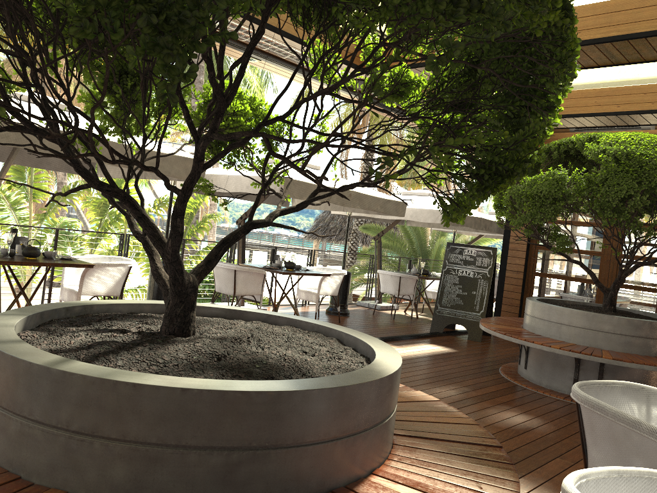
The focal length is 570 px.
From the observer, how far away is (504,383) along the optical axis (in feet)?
19.1

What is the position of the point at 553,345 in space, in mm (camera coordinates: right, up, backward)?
(2099, -1021, -5311)

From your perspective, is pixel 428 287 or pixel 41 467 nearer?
pixel 41 467

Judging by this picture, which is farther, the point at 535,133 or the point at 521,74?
the point at 521,74

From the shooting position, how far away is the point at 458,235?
1753 centimetres

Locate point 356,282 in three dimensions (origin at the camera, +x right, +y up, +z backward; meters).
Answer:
(0.84, -1.40, -17.13)

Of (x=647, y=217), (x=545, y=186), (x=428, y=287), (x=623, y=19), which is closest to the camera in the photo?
(x=623, y=19)

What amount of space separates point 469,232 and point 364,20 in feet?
35.8

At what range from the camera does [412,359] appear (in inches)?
254

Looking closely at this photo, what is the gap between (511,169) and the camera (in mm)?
1873

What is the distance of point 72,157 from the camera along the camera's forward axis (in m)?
1.39

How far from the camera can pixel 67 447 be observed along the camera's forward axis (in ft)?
5.16

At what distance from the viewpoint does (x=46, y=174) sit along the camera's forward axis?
1219 centimetres

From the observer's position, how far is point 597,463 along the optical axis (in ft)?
7.66

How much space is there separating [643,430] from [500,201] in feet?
15.6

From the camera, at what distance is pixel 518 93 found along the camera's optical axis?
210cm

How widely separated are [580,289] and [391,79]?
23.8ft

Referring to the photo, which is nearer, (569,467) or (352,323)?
(569,467)

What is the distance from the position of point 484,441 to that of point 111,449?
1.52 m

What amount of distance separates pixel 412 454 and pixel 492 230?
27.0 feet

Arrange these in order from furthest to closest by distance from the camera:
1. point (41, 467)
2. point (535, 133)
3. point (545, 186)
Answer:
point (545, 186)
point (535, 133)
point (41, 467)

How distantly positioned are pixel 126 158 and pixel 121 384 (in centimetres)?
62

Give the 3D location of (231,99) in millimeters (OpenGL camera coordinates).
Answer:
(-286, 402, -1686)
